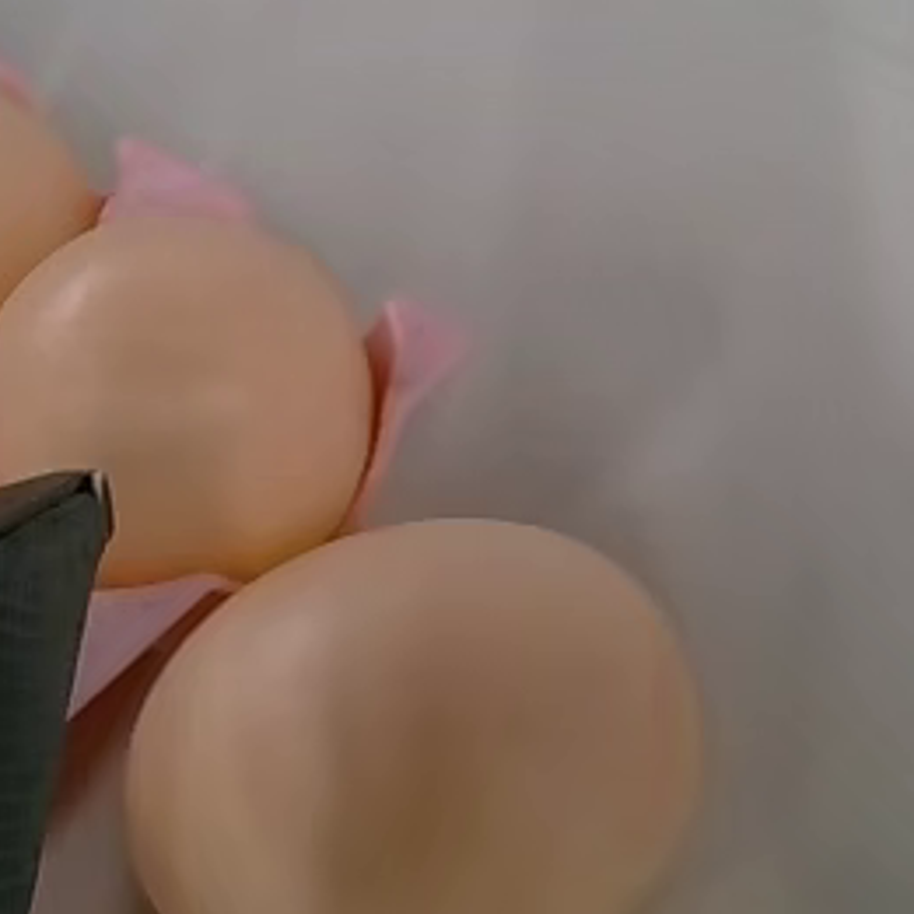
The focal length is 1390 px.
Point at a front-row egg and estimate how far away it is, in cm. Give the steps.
Pixel: (414, 765)
Edges: (131, 763), (698, 763)
Span in pixels = 698 − 131 = 567 px
True span ≈ 4.8 cm
Distance from the camera = focal length × true span ÷ span in pixels = 1390 × 4.8 ÷ 567 = 11.8 cm
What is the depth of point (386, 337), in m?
0.141
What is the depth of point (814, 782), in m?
0.127
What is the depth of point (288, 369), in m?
0.133
